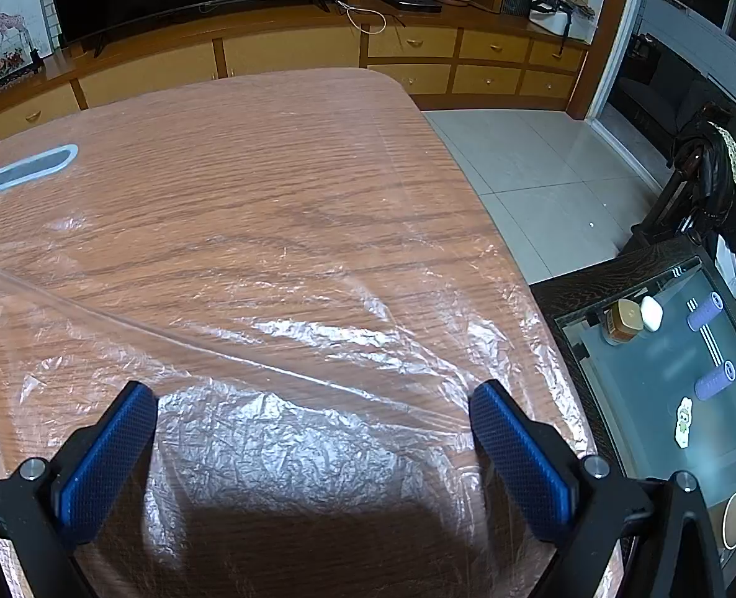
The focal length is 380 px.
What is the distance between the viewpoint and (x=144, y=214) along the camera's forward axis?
14.8 centimetres

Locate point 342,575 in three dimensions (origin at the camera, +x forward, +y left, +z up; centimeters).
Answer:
(9.2, 0.4, -8.3)

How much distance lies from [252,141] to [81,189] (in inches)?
3.88

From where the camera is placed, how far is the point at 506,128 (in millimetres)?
1738

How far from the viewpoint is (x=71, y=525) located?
0.049 meters

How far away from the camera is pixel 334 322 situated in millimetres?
131

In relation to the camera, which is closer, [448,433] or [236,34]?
[448,433]

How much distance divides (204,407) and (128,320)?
0.044m

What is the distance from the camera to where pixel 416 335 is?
13.4 centimetres

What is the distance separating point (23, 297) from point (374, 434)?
15.8cm

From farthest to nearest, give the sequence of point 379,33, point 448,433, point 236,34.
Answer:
point 379,33 → point 236,34 → point 448,433

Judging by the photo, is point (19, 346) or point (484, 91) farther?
point (484, 91)

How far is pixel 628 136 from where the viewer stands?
1.989 meters

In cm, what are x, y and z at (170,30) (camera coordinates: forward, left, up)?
(108.1, 74.4, 106.8)

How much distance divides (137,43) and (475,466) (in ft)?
5.375

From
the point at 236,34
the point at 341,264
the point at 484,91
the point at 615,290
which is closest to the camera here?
the point at 341,264

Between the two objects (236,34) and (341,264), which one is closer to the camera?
(341,264)

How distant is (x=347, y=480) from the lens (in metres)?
0.109

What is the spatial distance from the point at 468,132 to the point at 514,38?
1.975ft

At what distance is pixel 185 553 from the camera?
88mm

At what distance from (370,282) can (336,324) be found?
0.022 m

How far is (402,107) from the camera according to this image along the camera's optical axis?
0.215 m

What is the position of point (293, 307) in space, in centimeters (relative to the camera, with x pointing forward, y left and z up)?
(13.1, 2.6, -0.3)
